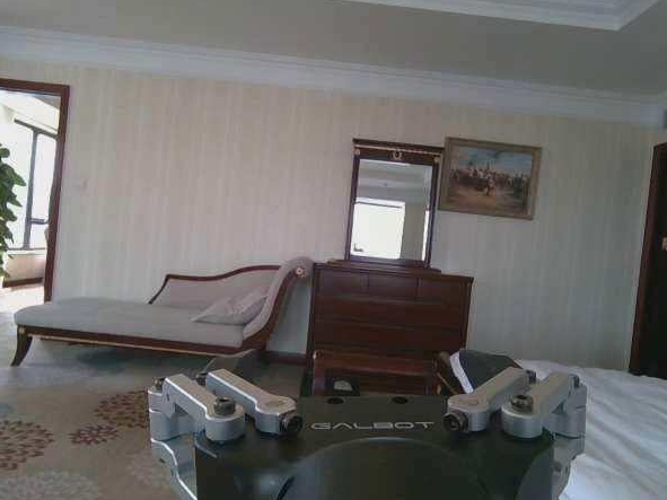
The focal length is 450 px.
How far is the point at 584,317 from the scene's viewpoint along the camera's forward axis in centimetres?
370.3

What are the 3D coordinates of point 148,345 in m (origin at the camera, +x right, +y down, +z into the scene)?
(-1.214, 0.631, 2.906)

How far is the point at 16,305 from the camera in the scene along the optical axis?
428.1cm

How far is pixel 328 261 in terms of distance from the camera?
343.4 centimetres

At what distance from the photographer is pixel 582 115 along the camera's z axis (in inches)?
144.74

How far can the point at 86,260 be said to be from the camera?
11.601 feet

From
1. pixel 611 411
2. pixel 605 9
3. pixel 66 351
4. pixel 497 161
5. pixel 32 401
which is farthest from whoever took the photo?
pixel 497 161

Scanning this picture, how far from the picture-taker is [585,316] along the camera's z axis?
3.704 metres

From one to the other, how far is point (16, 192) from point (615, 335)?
5.685 metres

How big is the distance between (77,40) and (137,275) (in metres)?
1.879

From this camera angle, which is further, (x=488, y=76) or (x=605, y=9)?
(x=488, y=76)

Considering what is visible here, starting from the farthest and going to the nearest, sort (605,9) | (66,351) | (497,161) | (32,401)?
(497,161), (66,351), (605,9), (32,401)

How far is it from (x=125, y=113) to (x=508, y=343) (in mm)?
3635

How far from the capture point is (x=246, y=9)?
2.860m

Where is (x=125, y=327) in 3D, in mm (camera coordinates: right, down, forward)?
(-1355, 510, 2892)

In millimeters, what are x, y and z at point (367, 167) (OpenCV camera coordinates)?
(273, -663, 3606)

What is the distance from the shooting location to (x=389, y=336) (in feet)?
10.412

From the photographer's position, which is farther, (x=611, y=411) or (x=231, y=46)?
(x=231, y=46)

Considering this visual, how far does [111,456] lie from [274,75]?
2.883 m

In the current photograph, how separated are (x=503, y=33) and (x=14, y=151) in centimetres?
398.3

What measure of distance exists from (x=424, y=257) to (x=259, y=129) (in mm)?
1691

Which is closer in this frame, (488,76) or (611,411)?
(611,411)

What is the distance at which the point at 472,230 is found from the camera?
3.677 metres
